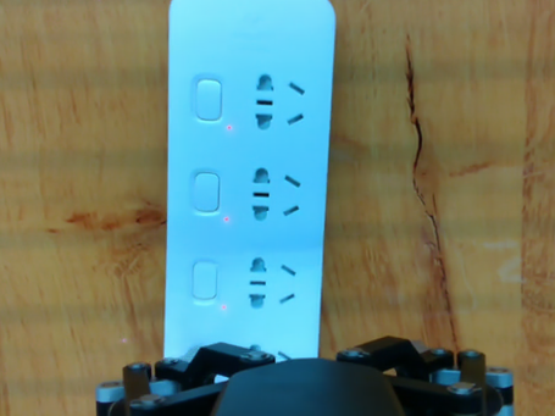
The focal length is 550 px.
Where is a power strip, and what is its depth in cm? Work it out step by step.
Pixel: (251, 33)
Edge pixels: (168, 168), (327, 170)
Apparent size = √((327 - 168)² + (170 - 168)²) = 159 px
True size ≈ 7.3 cm
Distance from the camera = focal length · true size / apparent size = 550 · 7.3 / 159 = 25.3 cm
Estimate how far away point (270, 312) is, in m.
0.26
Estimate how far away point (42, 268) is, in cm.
28.6
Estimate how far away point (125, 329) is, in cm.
29.1
